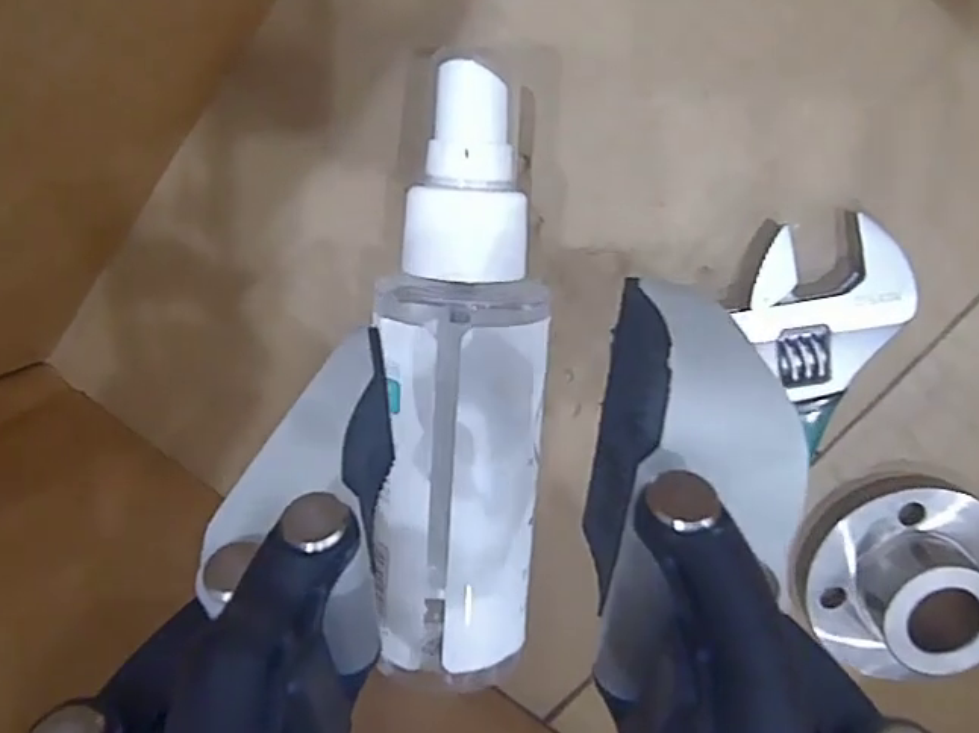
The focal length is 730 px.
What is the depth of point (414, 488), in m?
0.149
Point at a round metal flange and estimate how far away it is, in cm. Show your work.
Location: (907, 570)
Endpoints: (907, 477), (907, 677)
Size in pixels = 677 - 477 = 200 px
True size ≈ 4.8 cm
Depth = focal length × true size / size in pixels = 730 × 4.8 / 200 = 17.5 cm
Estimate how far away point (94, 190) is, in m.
0.157
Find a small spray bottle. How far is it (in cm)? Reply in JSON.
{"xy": [462, 324], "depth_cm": 14.2}
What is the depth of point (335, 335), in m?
0.187
